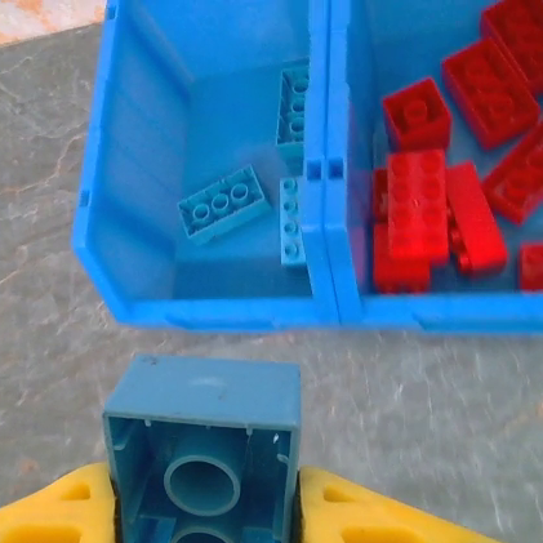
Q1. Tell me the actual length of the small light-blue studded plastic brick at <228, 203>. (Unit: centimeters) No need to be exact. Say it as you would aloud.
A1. six centimetres

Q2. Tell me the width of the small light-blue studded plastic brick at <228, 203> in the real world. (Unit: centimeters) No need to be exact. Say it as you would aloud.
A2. four centimetres

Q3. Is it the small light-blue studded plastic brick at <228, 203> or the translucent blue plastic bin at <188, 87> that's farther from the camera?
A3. the translucent blue plastic bin

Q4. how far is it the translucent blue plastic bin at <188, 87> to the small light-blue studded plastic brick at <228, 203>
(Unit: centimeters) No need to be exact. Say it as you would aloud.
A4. thirteen centimetres

